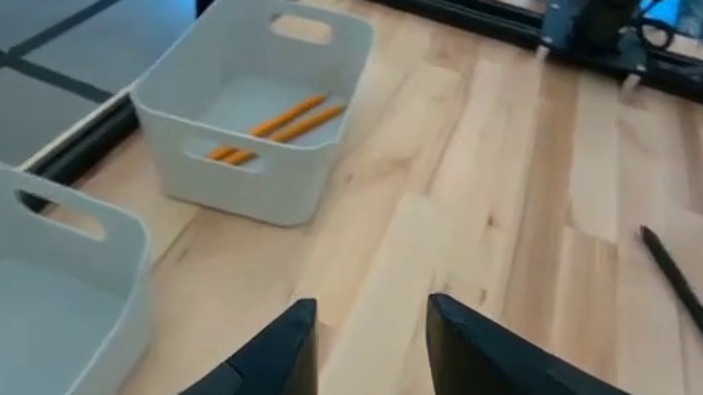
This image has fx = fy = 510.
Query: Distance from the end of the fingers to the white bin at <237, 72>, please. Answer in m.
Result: 0.413 m
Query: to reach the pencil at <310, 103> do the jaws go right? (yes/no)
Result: no
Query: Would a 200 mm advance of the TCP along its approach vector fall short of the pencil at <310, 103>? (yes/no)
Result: yes
